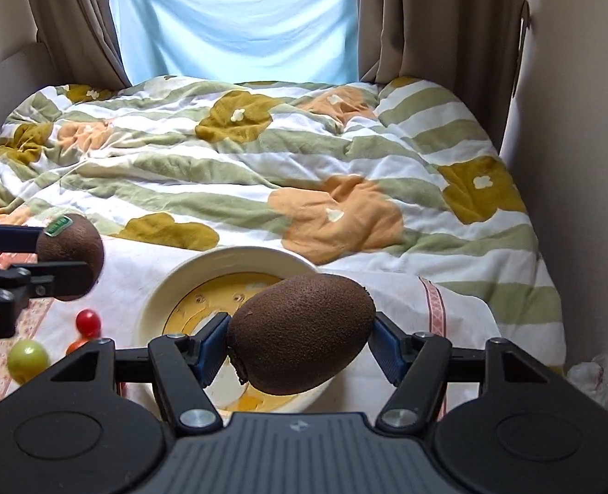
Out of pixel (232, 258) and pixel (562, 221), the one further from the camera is pixel (562, 221).
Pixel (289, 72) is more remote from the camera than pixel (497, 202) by 69 centimeters.
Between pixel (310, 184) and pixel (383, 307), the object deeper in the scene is pixel (310, 184).
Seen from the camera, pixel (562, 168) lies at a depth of 76 centimeters.
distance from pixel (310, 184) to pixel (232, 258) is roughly 45 centimeters
